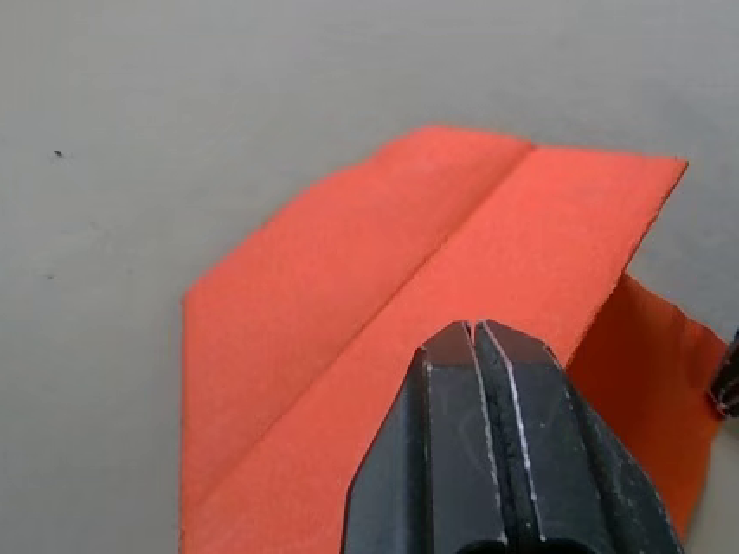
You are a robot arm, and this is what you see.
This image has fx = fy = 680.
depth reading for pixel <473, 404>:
70 mm.
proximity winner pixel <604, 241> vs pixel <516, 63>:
Pixel <604, 241>.
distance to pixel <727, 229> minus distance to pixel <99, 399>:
44 mm.
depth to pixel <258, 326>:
140 mm.
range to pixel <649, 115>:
188 mm.
